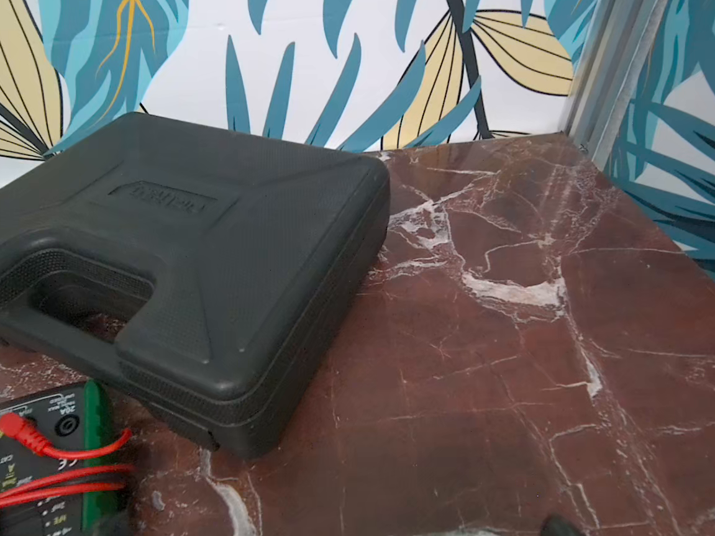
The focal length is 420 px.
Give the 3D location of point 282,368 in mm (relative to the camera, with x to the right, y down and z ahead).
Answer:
(-34, 42, 183)

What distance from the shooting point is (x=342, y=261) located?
0.748ft

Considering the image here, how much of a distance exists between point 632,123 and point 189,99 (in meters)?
0.424

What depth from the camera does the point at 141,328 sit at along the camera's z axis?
176 millimetres

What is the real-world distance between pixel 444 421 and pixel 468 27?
0.338m

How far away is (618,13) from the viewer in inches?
15.59

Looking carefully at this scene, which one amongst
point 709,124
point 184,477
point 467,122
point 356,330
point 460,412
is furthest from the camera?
point 467,122

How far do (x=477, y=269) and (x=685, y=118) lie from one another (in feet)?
0.750

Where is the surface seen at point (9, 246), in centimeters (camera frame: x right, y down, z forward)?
(-19.1, -1.1, 21.6)

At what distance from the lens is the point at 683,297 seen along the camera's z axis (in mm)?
281

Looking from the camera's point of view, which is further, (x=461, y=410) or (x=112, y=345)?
(x=461, y=410)

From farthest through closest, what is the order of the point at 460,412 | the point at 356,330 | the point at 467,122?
1. the point at 467,122
2. the point at 356,330
3. the point at 460,412

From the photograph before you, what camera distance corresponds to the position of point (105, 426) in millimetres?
181

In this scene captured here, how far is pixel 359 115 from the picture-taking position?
43.6 cm

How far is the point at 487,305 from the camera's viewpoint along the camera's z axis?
275 millimetres

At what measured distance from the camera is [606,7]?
400 millimetres

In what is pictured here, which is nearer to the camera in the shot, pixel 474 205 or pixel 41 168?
pixel 41 168

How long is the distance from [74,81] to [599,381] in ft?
1.524

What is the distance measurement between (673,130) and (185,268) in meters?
0.411

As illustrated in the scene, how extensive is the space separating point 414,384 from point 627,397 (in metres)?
0.111

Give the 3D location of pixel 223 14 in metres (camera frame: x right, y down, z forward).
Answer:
(-0.116, -0.201, 0.365)

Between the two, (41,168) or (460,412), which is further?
(41,168)

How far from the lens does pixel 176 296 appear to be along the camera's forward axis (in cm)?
18.9
